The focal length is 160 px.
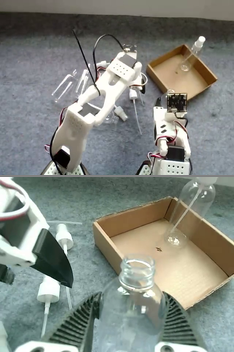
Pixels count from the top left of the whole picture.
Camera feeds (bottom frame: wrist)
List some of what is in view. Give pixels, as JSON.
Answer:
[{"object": "clear bottle", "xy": [136, 286]}]

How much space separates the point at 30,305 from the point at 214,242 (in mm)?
263

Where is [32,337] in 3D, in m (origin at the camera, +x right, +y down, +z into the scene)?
(-0.092, 0.076, 0.171)

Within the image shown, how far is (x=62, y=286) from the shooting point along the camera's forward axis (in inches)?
8.27

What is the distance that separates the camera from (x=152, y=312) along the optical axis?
0.10 meters

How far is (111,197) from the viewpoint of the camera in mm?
343

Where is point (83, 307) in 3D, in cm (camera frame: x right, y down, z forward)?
(-2.4, 2.7, 10.4)

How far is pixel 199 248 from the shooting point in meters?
0.27

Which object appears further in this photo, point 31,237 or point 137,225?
point 137,225

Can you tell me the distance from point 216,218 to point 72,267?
0.973ft

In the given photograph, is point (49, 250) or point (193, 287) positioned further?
point (193, 287)

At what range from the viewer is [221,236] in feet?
0.77

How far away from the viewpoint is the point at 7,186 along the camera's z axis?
96mm

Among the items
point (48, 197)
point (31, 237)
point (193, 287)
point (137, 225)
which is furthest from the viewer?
point (48, 197)

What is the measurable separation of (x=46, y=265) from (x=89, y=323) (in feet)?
0.20

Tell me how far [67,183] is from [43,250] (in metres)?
0.29

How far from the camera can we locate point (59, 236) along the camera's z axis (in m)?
0.23

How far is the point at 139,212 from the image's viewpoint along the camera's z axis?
0.875 feet
